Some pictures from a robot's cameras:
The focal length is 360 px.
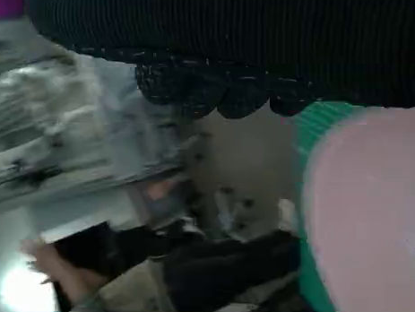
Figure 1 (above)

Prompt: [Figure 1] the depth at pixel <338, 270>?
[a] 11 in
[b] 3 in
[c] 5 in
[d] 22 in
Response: a

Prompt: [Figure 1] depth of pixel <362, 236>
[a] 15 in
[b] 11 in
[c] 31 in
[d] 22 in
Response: b

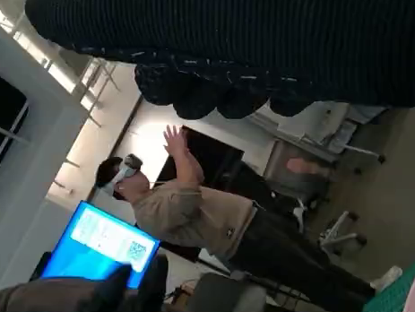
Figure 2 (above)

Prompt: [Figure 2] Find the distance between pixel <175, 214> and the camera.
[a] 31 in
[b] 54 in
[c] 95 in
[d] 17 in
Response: b

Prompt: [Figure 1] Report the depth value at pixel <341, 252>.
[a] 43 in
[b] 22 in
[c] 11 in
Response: c

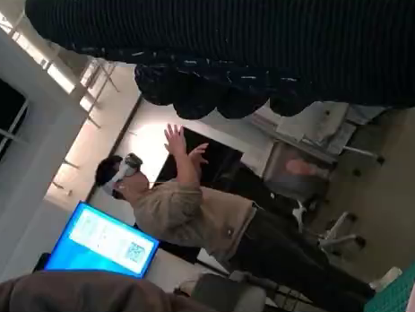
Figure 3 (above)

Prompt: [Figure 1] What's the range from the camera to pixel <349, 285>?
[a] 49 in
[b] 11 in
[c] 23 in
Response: b

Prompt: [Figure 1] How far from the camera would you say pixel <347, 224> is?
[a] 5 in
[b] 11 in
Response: b

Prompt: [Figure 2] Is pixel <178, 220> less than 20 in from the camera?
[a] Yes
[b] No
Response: b

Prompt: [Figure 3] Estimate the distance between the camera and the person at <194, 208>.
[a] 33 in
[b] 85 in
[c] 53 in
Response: c

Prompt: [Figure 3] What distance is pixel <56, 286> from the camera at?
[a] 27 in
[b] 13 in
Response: a

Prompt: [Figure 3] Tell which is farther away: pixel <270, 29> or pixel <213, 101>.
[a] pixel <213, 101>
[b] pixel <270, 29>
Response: a

